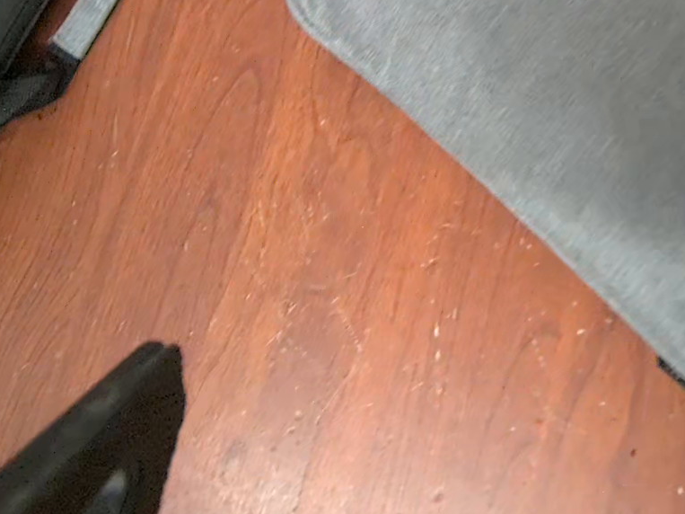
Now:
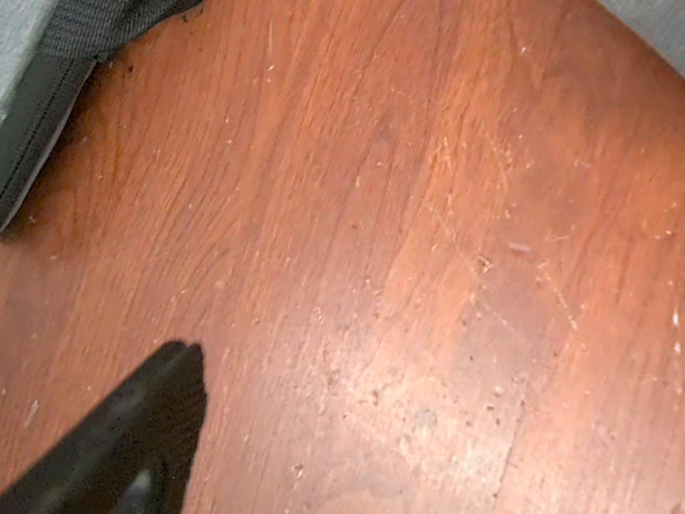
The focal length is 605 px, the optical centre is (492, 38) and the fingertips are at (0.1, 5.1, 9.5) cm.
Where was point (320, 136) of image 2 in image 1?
[154, 209]
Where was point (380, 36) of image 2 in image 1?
[208, 119]
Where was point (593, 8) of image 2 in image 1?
[368, 84]
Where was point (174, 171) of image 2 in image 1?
[22, 255]
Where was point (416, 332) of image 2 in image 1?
[231, 373]
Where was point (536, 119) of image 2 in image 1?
[332, 177]
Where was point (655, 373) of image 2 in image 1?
[421, 379]
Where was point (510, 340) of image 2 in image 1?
[308, 368]
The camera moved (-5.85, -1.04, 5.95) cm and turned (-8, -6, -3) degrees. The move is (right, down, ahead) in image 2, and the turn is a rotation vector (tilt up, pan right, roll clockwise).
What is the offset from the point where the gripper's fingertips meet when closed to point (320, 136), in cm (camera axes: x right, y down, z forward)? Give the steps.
Same point in image 1: (154, 209)
Lens distortion: small
With the camera's turn undone = (154, 209) rotated by (8, 6, 3) degrees = (235, 100)
Disparity in x = 235 − 320 = -85 px
Pixels from centre = 235 − 492 = -257 px
Depth = (focal length × move right − pixels from centre × move ahead) ÷ disparity = (605 × (-5.85) − (-257) × 5.95) ÷ (-85) = (-3539.25 − (-1529.15)) ÷ (-85) = -2010.1 ÷ (-85) = 23.6 cm
Right of the camera ≈ -6.7 cm
Down from the camera ≈ 3.5 cm
From the fingertips = (right, down, depth) − fingertips = (-6.7, 3.5, 23.6) − (0.1, 5.1, 9.5) = (-6.8, -1.6, 14.1) cm
Between the fingers? no
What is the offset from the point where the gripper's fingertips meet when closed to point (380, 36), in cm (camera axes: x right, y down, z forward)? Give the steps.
Same point in image 1: (208, 119)
Lens distortion: small
With the camera's turn undone = (208, 119) rotated by (8, 6, 3) degrees = (282, 20)
Disparity in x = 282 − 380 = -98 px
Pixels from centre = 282 − 492 = -210 px
Depth = (focal length × move right − pixels from centre × move ahead) ÷ disparity = (605 × (-5.85) − (-210) × 5.95) ÷ (-98) = (-3539.25 − (-1249.5)) ÷ (-98) = -2289.75 ÷ (-98) = 23.4 cm
Right of the camera = (x − centre x) × depth ÷ focal length = (380 − 492) × 23.4 ÷ 605 = -4.3 cm
Down from the camera = (y − centre y) × depth ÷ focal length = (36 − 38) × 23.4 ÷ 605 = -0.1 cm
From the fingertips = (right, down, depth) − fingertips = (-4.3, -0.1, 23.4) − (0.1, 5.1, 9.5) = (-4.4, -5.2, 13.9) cm
Between the fingers? no
